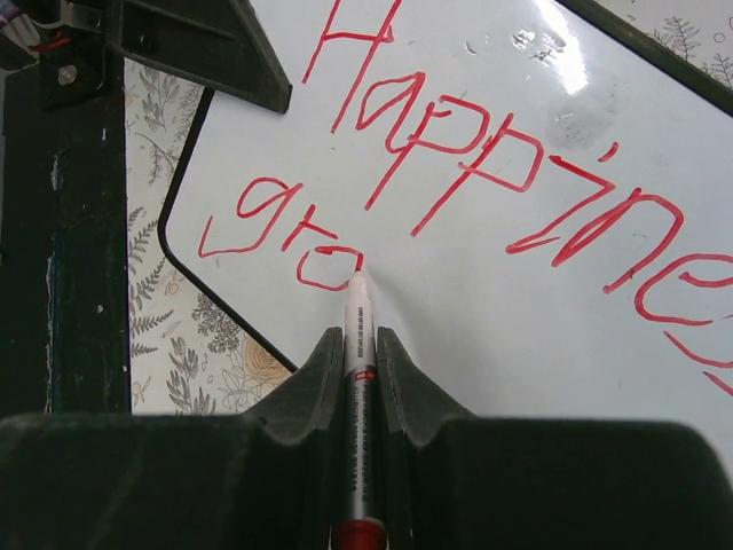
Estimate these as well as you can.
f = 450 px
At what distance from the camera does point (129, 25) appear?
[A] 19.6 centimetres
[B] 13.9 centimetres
A
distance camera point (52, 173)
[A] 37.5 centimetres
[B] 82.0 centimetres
A
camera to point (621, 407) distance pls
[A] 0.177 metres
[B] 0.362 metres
A
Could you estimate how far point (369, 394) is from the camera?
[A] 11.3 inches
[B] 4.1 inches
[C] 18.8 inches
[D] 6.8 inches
B
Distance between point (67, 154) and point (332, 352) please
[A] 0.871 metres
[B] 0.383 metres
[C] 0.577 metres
B
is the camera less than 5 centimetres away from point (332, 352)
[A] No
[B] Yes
A
